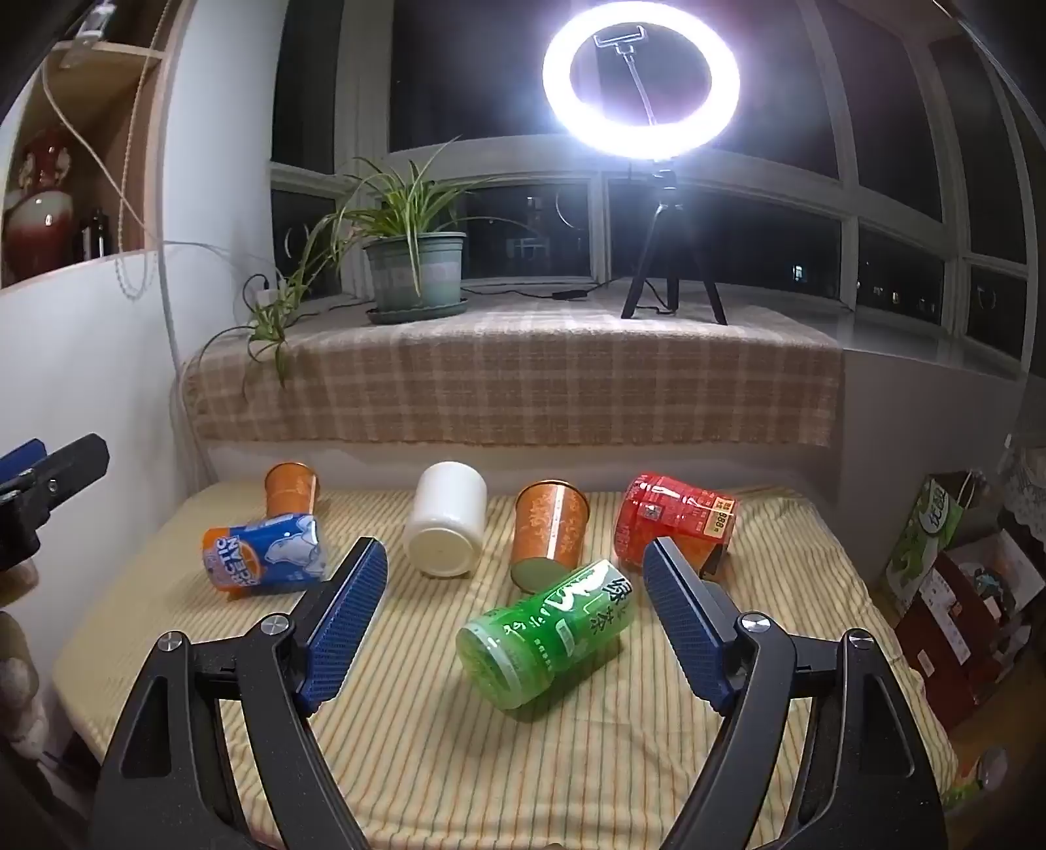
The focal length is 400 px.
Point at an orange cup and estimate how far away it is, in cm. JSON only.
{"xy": [548, 531], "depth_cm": 31.6}
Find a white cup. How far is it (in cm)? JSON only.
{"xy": [446, 526], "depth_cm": 32.1}
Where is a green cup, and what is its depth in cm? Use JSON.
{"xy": [546, 634], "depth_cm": 22.0}
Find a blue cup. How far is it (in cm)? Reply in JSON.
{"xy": [265, 552], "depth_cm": 30.0}
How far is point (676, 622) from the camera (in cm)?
8.6
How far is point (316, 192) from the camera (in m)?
0.825
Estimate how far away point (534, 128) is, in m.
0.897
